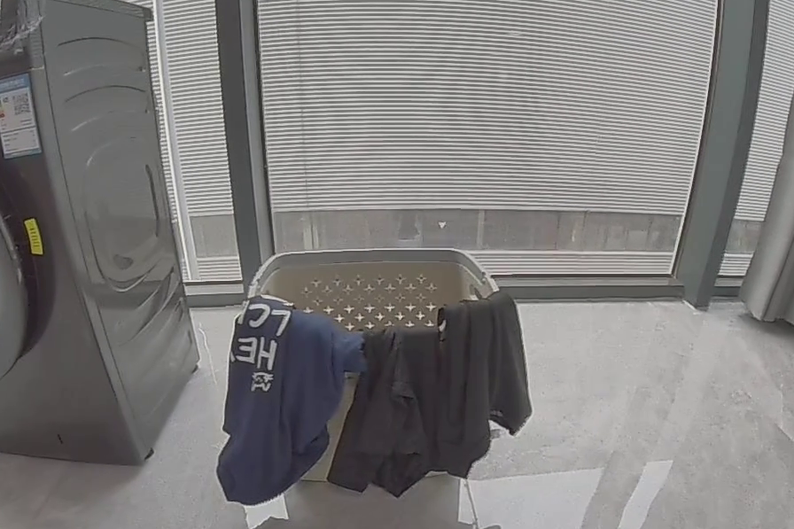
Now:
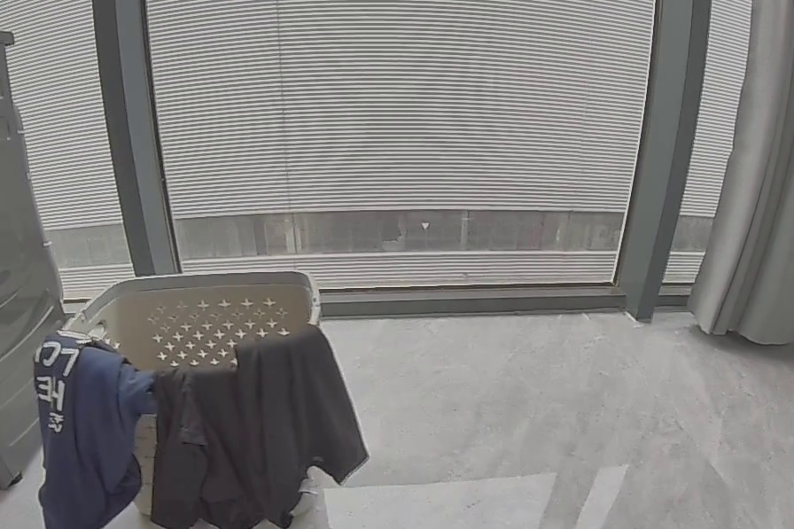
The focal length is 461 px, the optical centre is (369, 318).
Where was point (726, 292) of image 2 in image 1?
[775, 283]
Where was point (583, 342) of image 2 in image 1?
[654, 326]
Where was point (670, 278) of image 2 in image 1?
[724, 271]
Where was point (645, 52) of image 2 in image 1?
[706, 65]
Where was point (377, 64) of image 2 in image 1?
[476, 66]
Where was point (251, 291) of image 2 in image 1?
[404, 267]
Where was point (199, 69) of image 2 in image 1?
[308, 61]
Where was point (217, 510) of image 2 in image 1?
[399, 465]
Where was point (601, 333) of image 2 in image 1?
[667, 319]
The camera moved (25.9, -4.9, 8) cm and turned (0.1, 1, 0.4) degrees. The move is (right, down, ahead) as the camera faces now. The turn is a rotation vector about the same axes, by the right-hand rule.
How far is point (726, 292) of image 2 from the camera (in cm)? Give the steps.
In image 1: (775, 283)
Lens distortion: too large to triangulate
Depth by eye ≈ 114.0 cm
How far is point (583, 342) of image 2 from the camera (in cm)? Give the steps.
In image 1: (654, 326)
Lens distortion: too large to triangulate
Depth by eye ≈ 124.2 cm
